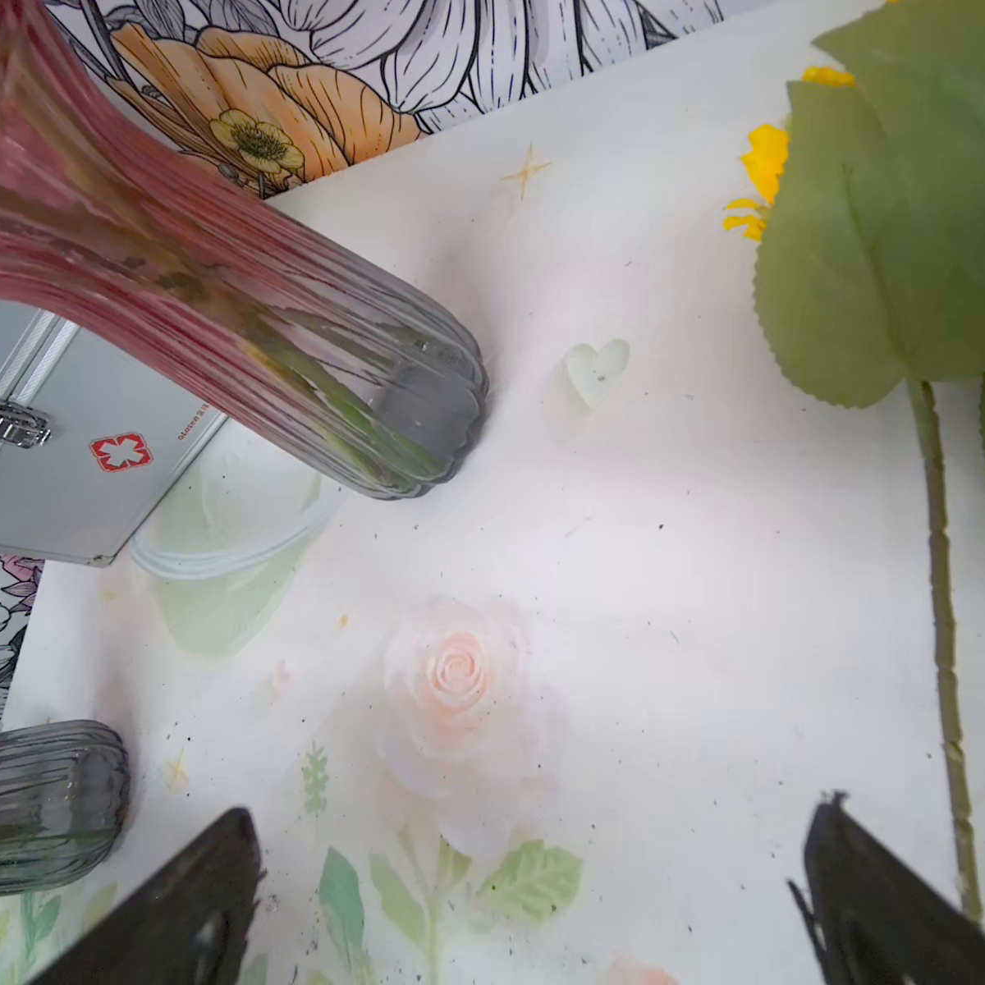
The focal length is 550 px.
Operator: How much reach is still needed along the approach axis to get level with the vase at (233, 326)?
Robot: 141 millimeters
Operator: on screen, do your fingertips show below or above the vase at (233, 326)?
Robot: Below
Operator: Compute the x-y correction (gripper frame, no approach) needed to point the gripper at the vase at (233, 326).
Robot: Left 107 millimeters / up 56 millimeters
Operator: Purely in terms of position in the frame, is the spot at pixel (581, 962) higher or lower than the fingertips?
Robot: Lower
